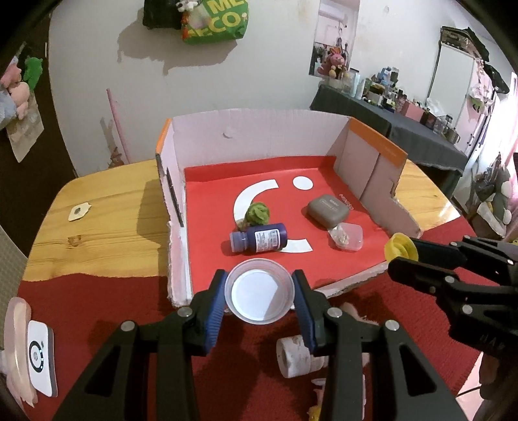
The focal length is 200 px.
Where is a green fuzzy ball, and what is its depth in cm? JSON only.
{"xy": [258, 214], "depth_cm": 20.7}
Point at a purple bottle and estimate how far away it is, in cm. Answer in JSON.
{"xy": [258, 239], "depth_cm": 19.3}
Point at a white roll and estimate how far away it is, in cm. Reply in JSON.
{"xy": [295, 361], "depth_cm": 11.5}
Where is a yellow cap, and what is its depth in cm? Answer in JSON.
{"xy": [400, 246], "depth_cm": 12.2}
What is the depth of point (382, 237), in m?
0.231
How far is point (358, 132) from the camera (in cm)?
26.4
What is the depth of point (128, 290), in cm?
16.9
